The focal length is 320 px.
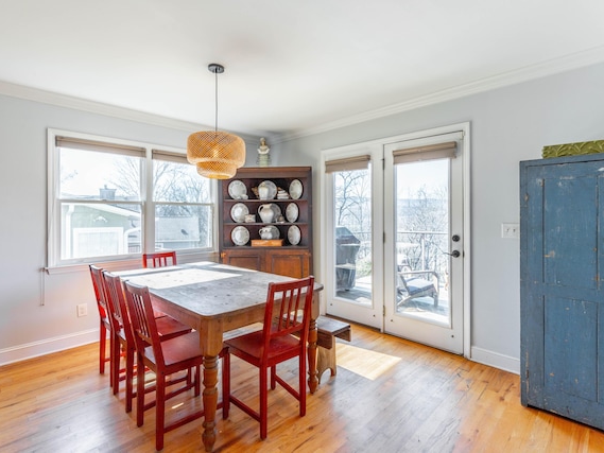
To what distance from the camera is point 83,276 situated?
11.0ft

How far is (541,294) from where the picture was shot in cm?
199

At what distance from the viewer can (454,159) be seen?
2.88 metres

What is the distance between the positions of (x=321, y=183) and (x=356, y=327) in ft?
5.88

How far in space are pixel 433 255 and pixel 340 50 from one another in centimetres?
199

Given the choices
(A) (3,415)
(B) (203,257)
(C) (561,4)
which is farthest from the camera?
(B) (203,257)

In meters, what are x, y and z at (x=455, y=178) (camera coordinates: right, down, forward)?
(1.40, -0.43, 2.87)

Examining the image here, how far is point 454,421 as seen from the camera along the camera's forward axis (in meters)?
1.96

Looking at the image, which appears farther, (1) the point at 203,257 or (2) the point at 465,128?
(1) the point at 203,257

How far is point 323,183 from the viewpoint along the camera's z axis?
4.05m

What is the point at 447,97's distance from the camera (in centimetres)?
289

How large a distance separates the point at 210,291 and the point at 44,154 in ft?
7.48

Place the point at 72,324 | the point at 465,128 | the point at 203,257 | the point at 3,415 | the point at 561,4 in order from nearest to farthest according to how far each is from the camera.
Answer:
the point at 561,4 < the point at 3,415 < the point at 465,128 < the point at 72,324 < the point at 203,257

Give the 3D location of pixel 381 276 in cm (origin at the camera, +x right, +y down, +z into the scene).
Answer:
(88, 54, 350)

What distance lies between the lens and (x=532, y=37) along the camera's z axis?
203 cm

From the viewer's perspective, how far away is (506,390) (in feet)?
7.45

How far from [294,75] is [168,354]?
7.35 ft

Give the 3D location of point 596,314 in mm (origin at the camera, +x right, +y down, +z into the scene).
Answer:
(1708, 511, 1800)

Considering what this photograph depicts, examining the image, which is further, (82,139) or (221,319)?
(82,139)

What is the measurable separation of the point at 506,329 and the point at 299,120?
3.03m

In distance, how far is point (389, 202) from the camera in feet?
11.1

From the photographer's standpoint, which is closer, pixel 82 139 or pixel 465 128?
pixel 465 128

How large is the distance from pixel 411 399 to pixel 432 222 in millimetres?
1591
